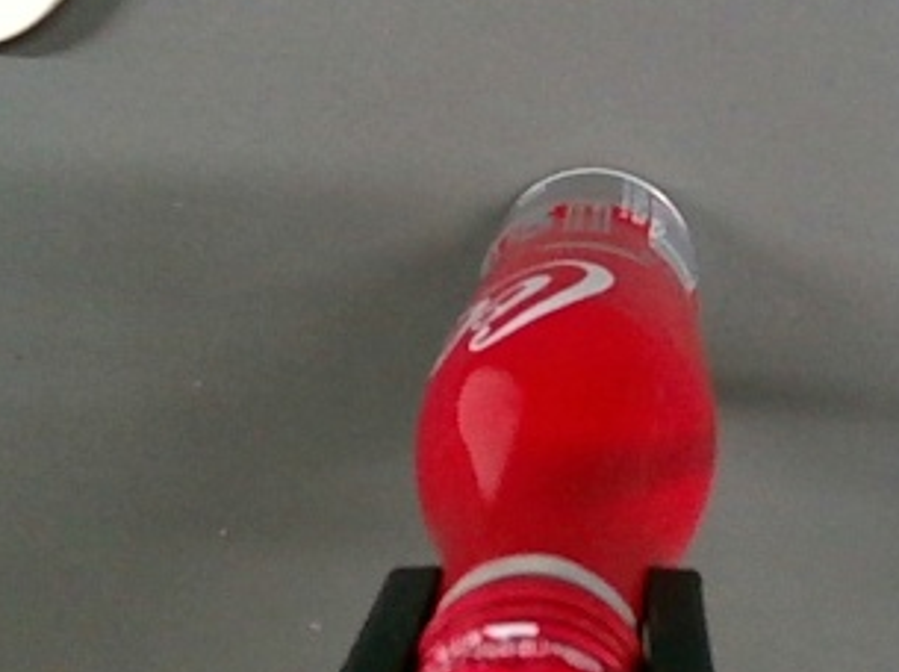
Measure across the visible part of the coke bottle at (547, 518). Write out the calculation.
Real span: about 4.4 cm
Edges: (423, 515), (700, 522)
Apparent span = sqrt((700 - 423)^2 + (522 - 515)^2) = 277 px
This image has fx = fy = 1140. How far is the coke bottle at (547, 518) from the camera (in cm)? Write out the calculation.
Distance = focal length * real span / apparent span = 1140 * 4.4 / 277 = 18.1 cm
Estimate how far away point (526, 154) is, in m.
0.289
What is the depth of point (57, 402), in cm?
30.9
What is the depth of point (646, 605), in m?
0.143
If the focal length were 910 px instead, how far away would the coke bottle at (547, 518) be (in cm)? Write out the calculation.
Distance = focal length * real span / apparent span = 910 * 4.4 / 277 = 14.5 cm
